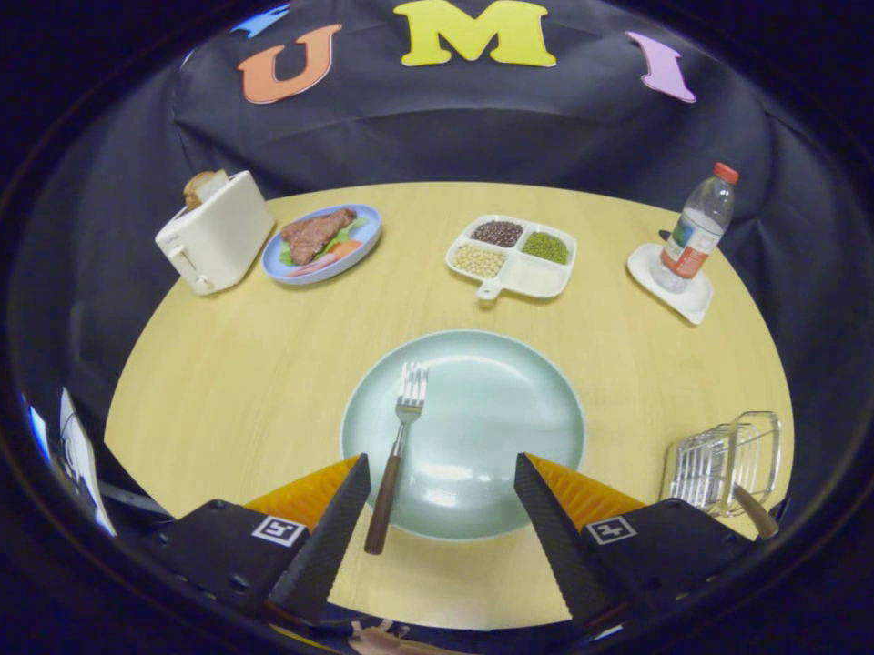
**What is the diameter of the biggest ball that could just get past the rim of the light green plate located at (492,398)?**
~0.195m

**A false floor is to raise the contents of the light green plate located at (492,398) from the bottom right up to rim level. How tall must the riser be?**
~0.022m

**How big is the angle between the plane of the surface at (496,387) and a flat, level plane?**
~5°

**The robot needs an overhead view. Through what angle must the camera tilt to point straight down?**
~36°

